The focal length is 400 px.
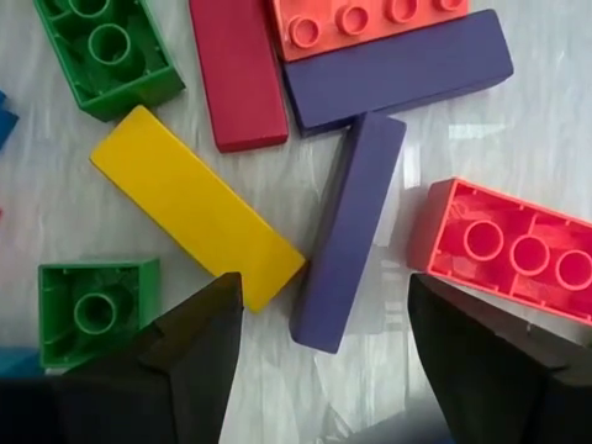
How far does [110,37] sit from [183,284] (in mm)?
86

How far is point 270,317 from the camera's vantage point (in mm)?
148

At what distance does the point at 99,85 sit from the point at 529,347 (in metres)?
0.137

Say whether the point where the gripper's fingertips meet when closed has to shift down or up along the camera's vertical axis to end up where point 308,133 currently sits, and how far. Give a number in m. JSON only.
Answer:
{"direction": "up", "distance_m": 0.050}

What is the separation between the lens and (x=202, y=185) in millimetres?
132

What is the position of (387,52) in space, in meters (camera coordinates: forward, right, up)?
(0.135, 0.031, 0.057)

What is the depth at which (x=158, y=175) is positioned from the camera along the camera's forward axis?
0.428 feet

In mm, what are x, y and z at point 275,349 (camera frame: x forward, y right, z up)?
(148, -8, -47)

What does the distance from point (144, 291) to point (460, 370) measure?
3.59 inches

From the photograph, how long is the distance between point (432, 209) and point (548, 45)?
0.265ft

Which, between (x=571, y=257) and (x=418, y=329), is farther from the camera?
(x=571, y=257)

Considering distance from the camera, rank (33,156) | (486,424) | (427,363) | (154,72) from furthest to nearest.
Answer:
1. (33,156)
2. (154,72)
3. (427,363)
4. (486,424)

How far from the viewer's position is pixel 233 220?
0.133 meters

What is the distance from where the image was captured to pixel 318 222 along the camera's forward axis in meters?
0.149

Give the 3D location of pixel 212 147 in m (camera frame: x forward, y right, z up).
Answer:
(0.147, -0.031, 0.027)

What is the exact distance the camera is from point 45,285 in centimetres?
11.9

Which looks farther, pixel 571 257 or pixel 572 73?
pixel 572 73

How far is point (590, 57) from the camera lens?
15.4 centimetres

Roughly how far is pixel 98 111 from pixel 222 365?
93 millimetres

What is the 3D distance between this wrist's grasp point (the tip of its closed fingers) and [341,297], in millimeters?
21

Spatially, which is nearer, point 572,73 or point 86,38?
point 86,38

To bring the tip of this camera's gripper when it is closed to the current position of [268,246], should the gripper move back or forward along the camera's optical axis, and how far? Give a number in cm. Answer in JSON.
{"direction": "forward", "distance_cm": 2.4}

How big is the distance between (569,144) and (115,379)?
173 mm

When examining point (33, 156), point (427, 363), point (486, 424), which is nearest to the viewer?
point (486, 424)

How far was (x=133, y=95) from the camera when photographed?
0.127 m

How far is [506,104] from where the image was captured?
15.3 cm

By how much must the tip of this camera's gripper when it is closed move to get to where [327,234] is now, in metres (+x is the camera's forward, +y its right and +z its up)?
(0.021, 0.002, 0.015)
